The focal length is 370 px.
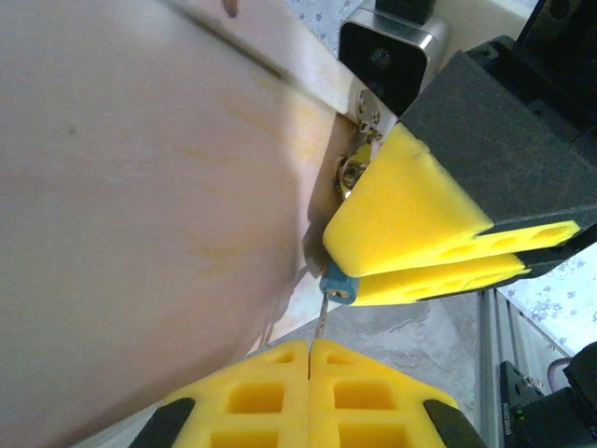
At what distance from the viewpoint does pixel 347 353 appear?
3.22 inches

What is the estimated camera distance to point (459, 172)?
0.085 m

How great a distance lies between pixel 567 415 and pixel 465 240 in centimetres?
36.4

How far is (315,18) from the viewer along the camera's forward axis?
650mm

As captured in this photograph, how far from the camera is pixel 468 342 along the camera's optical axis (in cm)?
45.0

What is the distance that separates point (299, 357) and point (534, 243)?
0.065m

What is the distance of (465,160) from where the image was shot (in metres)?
0.085

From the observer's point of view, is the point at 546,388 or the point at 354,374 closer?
the point at 354,374

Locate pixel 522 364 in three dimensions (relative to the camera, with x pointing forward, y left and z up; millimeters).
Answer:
(488, -296, -188)

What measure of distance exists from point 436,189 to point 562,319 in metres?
0.692

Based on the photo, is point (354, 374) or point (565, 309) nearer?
point (354, 374)

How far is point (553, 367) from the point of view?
417 millimetres

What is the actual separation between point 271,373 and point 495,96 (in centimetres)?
7.8

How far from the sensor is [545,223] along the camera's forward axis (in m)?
0.080

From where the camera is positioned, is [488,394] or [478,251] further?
[488,394]

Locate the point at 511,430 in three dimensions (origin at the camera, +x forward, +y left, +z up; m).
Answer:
(0.359, -0.207, -0.204)

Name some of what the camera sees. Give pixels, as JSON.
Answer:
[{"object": "tiny blue-green padlock", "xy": [340, 287]}, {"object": "thin metal key", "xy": [322, 325]}, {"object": "pink floral box", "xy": [141, 187]}]

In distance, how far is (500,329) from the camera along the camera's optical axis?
531mm
